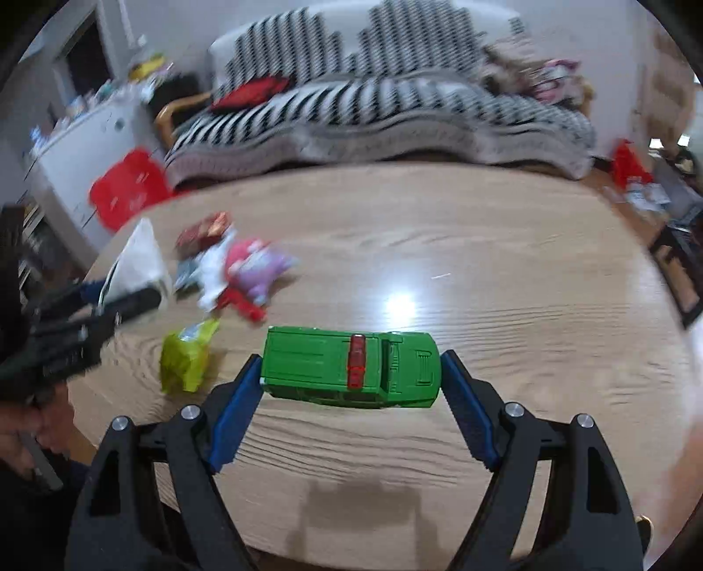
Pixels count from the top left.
Where in the image do you see a red strip, and how far from the camera (in centimeters)? column 242, row 305, 28 cm
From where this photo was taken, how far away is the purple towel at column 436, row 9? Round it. There isn't a purple towel in this view.
Give a pixel on the striped sofa, and its distance along the optical axis in centimeters. column 374, row 119, 68 cm
What's the range from the camera to the point at column 331, row 182? Round it. 43 cm
The point at column 172, row 148 is how far from the camera? Round it. 80 cm
